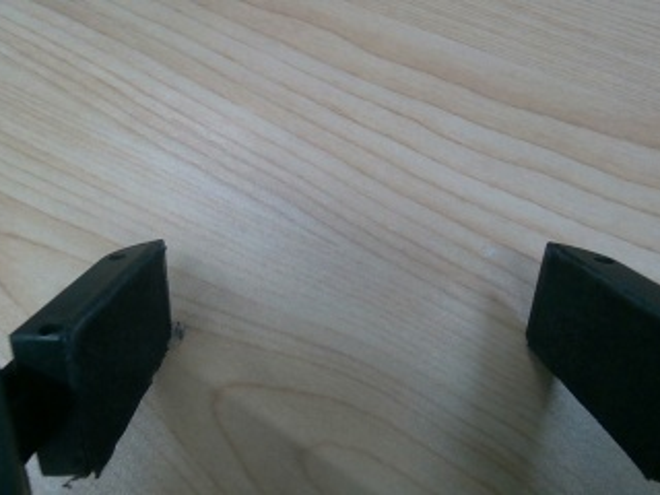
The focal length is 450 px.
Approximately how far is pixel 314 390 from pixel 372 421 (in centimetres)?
1.4

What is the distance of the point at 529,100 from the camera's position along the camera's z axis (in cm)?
13.8

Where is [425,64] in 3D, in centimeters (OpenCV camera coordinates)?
(3.0, -5.8, 14.4)

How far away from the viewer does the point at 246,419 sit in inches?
3.66

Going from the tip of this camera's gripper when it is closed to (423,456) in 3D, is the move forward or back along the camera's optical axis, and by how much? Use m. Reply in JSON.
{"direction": "back", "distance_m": 0.021}

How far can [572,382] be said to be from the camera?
0.264ft

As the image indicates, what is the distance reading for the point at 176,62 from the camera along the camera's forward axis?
141 mm

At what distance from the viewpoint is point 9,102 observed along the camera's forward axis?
0.429 feet

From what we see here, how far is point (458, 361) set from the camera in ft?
0.330

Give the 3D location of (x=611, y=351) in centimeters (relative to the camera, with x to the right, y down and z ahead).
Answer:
(4.4, 1.6, 7.2)

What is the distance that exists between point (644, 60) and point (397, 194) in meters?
0.098

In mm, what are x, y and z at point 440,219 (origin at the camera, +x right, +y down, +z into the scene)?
(28, -7, 117)

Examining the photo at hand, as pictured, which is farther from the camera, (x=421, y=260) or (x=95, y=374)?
(x=421, y=260)

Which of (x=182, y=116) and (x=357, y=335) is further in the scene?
(x=182, y=116)

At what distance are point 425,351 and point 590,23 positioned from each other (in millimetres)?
131

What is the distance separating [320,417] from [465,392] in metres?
0.031

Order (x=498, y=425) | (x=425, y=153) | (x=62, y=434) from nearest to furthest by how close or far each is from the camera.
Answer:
1. (x=62, y=434)
2. (x=498, y=425)
3. (x=425, y=153)

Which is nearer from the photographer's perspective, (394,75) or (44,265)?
(44,265)

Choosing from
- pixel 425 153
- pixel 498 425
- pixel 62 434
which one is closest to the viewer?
pixel 62 434

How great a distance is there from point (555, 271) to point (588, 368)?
0.058 ft

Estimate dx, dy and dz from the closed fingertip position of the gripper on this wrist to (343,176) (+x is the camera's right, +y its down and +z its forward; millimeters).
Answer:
(1, -26, 10)

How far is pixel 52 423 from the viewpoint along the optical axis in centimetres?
5.9

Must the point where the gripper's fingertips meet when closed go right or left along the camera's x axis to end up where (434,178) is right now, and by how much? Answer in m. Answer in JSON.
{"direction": "right", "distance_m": 0.026}

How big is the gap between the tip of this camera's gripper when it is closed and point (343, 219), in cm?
1.4

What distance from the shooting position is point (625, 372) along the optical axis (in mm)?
69

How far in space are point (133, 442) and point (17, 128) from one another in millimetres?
98

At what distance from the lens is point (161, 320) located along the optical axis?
0.088m
